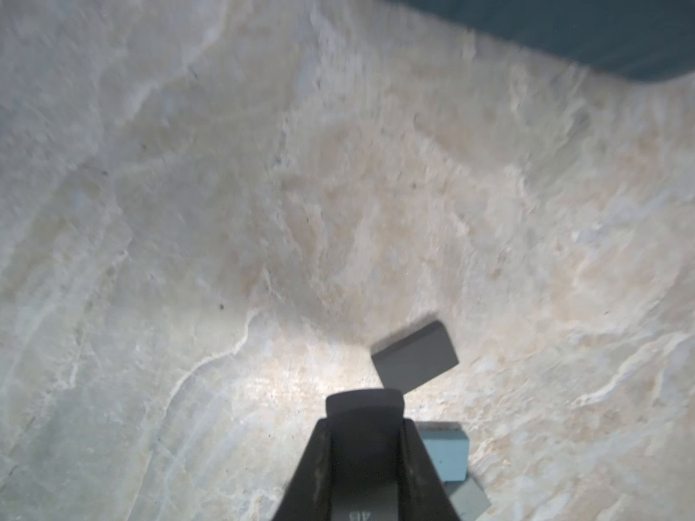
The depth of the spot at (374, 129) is 15.4cm.
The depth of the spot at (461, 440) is 16.4cm.
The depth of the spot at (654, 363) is 18.2cm.
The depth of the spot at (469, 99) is 15.6cm.
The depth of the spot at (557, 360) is 17.5cm.
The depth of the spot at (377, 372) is 15.6cm.
